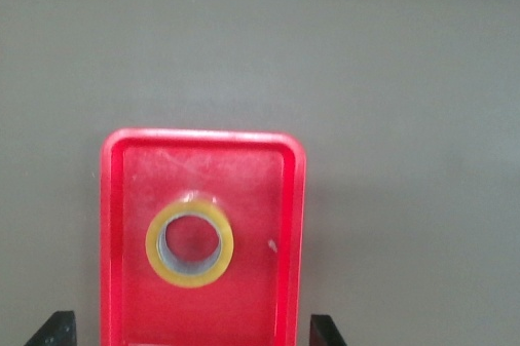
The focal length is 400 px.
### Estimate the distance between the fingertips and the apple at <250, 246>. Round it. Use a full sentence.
I can't answer that: there isn't an apple in the photo.

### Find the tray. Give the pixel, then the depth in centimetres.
<130, 333>, 57 cm

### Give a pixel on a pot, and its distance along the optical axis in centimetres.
I can't tell, because I don't see any pot.

